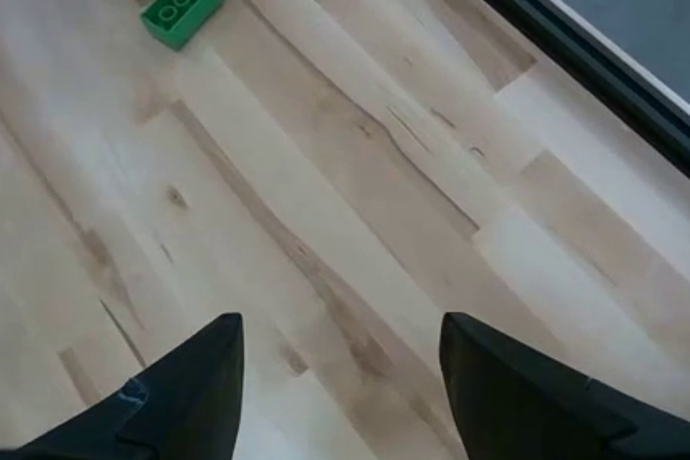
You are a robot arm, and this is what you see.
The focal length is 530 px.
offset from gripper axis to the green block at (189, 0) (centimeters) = 10.0 to the left / 9.3 up
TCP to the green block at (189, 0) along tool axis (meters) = 0.352
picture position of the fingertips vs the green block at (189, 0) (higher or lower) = lower
